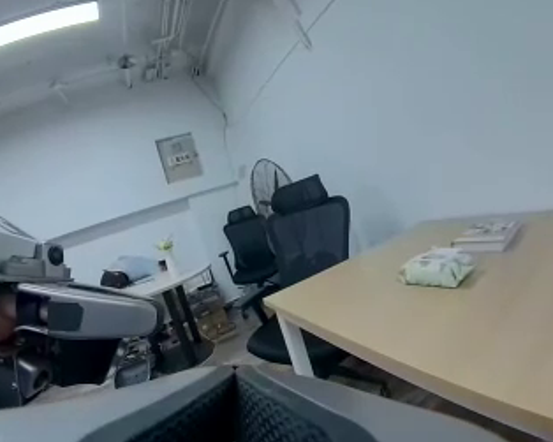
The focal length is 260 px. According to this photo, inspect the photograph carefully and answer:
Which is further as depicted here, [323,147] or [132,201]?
[132,201]

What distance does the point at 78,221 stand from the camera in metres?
2.49

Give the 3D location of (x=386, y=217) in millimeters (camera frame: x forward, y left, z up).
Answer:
(1654, -698, 27)

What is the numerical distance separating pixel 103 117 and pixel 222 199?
5.926ft

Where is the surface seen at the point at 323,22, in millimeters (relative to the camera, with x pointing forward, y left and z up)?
(1539, -332, 1296)

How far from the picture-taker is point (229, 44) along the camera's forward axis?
8.599ft

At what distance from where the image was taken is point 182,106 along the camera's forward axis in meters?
3.17

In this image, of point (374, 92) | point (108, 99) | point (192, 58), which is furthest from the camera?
point (192, 58)

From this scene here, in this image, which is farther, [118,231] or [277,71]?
[118,231]

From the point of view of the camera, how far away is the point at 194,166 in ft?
10.49

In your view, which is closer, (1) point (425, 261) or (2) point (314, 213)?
(1) point (425, 261)

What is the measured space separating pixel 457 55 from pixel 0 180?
402.0 cm

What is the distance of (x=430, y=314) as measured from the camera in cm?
52.3

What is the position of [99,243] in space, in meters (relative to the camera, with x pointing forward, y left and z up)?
(2.608, 1.996, -0.242)

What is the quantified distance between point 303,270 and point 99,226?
242.8 centimetres

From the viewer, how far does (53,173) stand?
237.9 centimetres

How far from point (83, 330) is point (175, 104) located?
3.56 m

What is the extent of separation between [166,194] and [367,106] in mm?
2406

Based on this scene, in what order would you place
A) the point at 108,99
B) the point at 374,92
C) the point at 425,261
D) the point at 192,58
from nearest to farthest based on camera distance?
the point at 425,261 → the point at 374,92 → the point at 108,99 → the point at 192,58

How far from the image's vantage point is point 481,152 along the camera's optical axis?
1044mm

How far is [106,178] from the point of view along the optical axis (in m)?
2.68

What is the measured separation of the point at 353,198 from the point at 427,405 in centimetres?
133.2

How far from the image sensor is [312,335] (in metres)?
1.12
